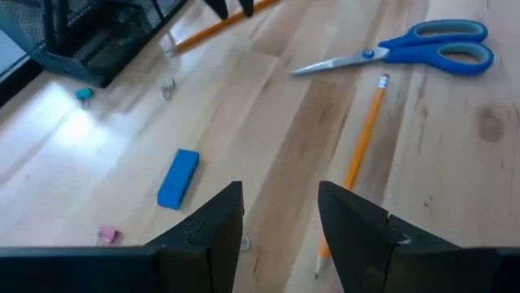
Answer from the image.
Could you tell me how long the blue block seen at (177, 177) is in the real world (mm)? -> 51 mm.
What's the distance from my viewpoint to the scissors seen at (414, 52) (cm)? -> 25.2 cm.
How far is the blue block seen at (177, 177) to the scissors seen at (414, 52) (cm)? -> 24.9 cm.
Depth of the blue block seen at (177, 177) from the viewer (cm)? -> 22.0 cm.
